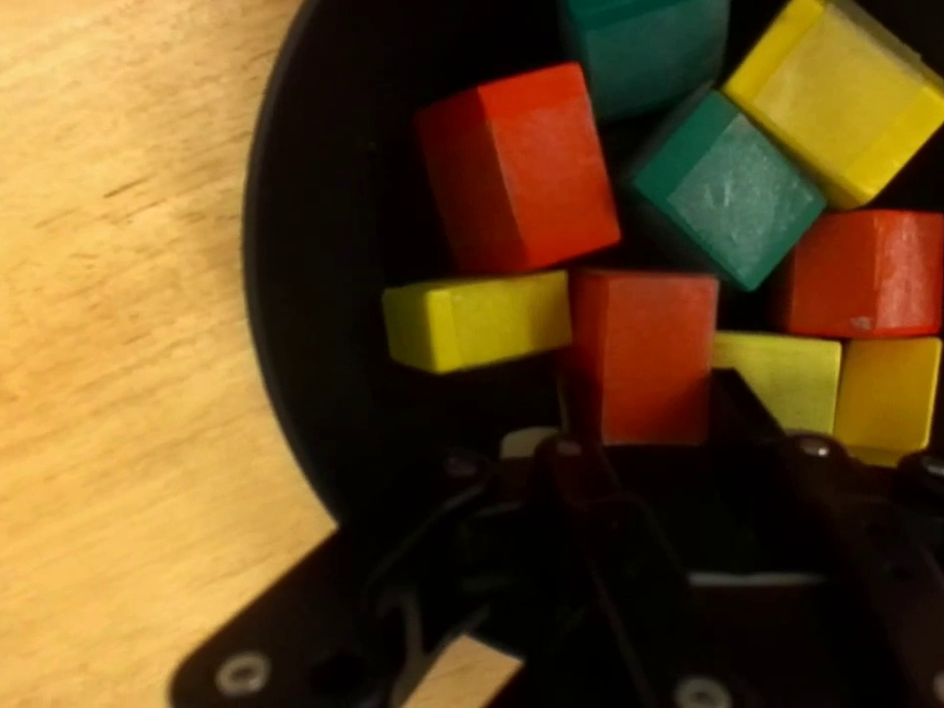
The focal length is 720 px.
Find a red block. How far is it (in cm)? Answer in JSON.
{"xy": [652, 358], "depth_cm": 15.5}
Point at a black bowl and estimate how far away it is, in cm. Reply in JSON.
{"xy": [319, 247], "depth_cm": 15.0}
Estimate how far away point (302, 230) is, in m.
0.143
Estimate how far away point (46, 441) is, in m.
0.189
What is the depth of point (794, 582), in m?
0.096
